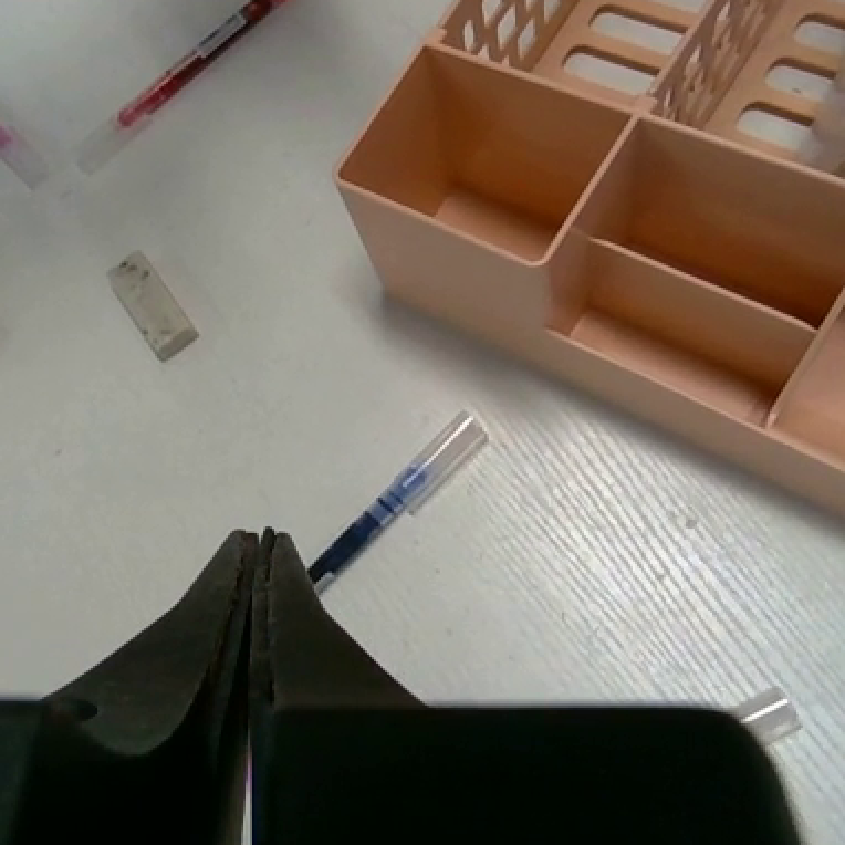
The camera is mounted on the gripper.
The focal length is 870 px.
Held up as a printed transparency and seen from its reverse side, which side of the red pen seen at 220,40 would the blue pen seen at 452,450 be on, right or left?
Left
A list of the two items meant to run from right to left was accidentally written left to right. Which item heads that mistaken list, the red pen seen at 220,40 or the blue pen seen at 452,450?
The red pen
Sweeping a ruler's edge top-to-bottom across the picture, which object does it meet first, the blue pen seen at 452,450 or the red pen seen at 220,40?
The red pen
